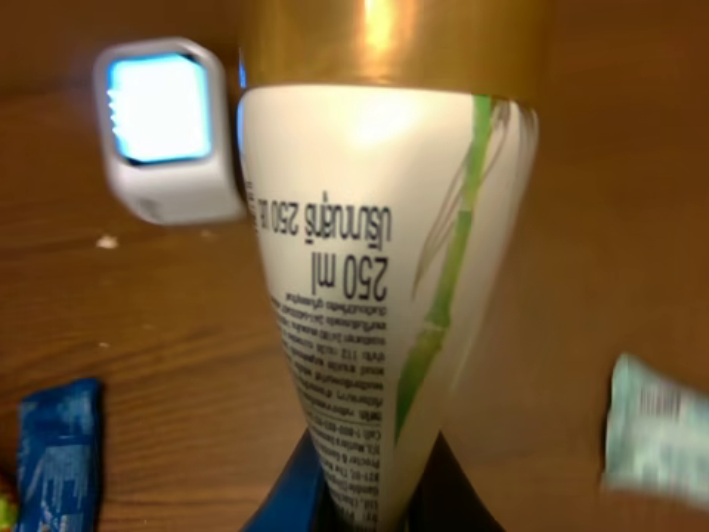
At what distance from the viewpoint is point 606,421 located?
1.116ft

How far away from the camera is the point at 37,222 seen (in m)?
0.44

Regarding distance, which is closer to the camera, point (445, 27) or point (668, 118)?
point (445, 27)

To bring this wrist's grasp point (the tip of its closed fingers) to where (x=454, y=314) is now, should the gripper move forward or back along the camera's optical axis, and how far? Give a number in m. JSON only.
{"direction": "back", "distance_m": 0.036}

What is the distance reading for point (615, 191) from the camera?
0.39m

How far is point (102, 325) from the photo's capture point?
0.40 metres

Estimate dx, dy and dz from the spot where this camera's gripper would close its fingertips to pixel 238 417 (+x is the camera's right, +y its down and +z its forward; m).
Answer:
(-0.092, 0.082, 0.276)

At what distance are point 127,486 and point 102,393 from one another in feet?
0.24

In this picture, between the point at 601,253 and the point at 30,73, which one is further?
the point at 30,73

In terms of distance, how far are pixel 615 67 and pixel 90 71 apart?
0.50 meters

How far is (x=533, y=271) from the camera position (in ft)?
1.24

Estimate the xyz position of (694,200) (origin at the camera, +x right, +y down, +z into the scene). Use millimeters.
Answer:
(280, -54, 380)

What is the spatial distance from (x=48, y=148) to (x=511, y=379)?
1.521 feet

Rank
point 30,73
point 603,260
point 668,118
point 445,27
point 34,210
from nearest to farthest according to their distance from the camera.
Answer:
point 445,27 < point 603,260 < point 668,118 < point 34,210 < point 30,73

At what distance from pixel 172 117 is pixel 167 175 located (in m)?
0.04

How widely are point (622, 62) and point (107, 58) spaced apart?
435mm

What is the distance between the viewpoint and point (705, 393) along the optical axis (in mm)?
338

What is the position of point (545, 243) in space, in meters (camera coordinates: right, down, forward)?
(0.156, -0.019, 0.383)

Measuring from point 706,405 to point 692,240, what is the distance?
128 mm

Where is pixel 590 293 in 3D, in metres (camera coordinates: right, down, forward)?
(0.185, 0.021, 0.368)

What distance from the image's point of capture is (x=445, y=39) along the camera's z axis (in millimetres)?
53

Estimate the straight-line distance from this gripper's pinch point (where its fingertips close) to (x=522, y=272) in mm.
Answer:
314

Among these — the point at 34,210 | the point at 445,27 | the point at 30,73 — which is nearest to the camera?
the point at 445,27

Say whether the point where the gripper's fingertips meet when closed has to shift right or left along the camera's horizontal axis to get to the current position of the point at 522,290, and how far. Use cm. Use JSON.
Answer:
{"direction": "right", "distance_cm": 13.0}

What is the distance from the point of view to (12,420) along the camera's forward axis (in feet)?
1.27

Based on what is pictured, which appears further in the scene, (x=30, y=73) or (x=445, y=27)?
(x=30, y=73)

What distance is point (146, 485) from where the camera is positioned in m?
0.36
